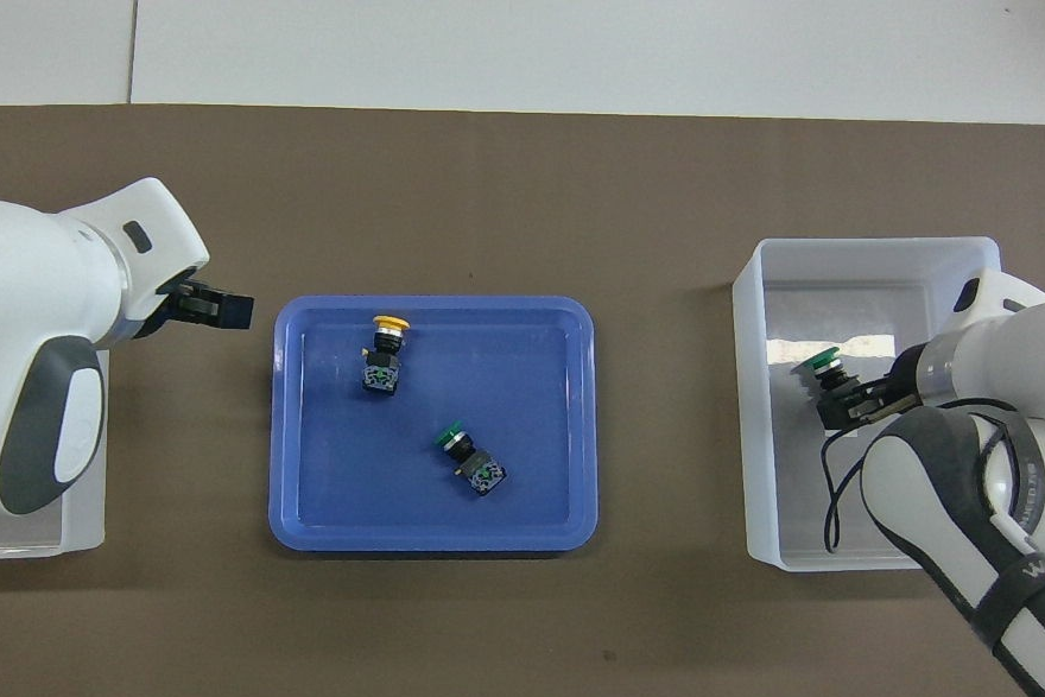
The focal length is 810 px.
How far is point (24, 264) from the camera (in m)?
0.415
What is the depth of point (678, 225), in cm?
92.0
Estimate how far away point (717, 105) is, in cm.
93.8
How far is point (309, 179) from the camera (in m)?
0.924
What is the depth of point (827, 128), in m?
0.930
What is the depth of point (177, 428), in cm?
88.1
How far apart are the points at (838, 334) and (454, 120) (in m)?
0.491
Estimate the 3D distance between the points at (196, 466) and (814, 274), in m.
0.703
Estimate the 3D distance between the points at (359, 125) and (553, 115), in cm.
22.3
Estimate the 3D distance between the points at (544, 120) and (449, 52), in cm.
13.8
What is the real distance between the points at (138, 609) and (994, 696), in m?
0.897
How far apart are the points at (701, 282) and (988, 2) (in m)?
0.500
